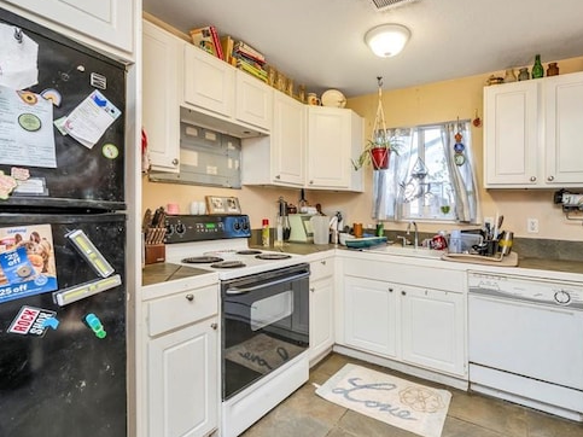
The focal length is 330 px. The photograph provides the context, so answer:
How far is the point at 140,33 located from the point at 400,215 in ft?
8.18

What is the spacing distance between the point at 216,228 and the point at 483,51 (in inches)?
92.2

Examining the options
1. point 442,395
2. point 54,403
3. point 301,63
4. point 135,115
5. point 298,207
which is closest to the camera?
point 54,403

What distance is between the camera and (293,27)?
2137 mm

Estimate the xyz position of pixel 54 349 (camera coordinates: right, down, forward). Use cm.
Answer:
(-71, 39, 103)

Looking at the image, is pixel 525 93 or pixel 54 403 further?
pixel 525 93

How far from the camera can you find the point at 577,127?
2.11m

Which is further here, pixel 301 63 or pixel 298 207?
pixel 298 207

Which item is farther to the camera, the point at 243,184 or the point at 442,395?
the point at 243,184

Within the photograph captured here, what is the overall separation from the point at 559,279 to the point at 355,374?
150 cm

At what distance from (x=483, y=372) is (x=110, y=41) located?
9.00 ft

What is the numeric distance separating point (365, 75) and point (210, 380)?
8.52 ft

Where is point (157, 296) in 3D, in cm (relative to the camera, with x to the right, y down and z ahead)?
(-57, 34, 145)

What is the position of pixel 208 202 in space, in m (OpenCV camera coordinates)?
(-0.61, -0.12, 2.50)

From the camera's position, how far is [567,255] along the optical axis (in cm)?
234

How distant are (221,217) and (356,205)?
4.88ft

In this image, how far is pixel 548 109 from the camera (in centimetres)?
219

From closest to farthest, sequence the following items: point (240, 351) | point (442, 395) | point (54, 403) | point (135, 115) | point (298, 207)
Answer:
point (54, 403) < point (135, 115) < point (240, 351) < point (442, 395) < point (298, 207)

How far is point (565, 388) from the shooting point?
187 centimetres

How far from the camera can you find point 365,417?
1.97 m

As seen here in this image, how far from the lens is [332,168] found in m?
3.04

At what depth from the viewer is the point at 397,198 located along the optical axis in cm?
313

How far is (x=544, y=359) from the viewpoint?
1.93 metres
